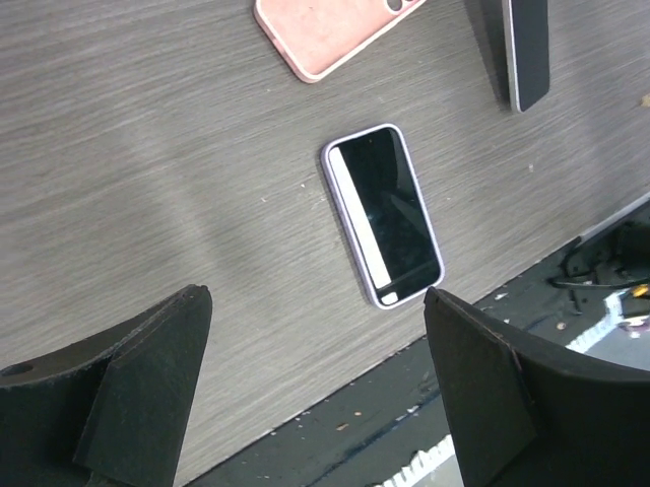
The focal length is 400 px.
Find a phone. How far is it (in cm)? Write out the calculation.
Location: (367, 164)
Edge pixels: (356, 133), (411, 297)
Size in the image = √((411 - 356)² + (297 - 133)²) = 173 px
True size ≈ 15.0 cm
Depth = focal length × true size / size in the image = 400 × 15.0 / 173 = 34.7 cm
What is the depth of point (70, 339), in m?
0.269
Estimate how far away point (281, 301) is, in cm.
32.3
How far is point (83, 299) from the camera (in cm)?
27.1
